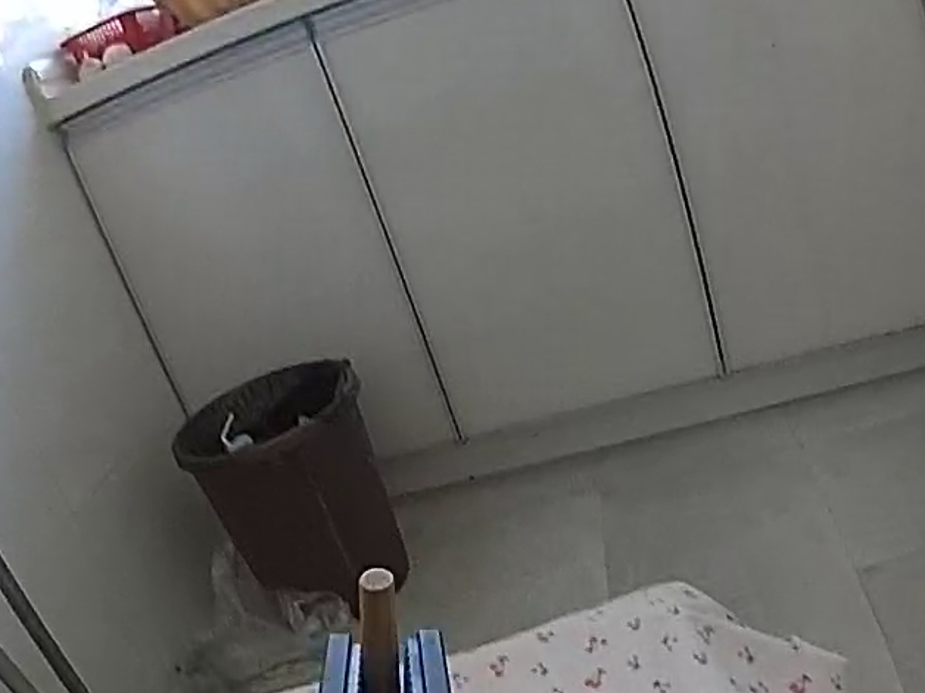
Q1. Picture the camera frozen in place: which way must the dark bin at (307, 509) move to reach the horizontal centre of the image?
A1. Right

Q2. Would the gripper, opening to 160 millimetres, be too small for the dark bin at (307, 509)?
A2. Yes

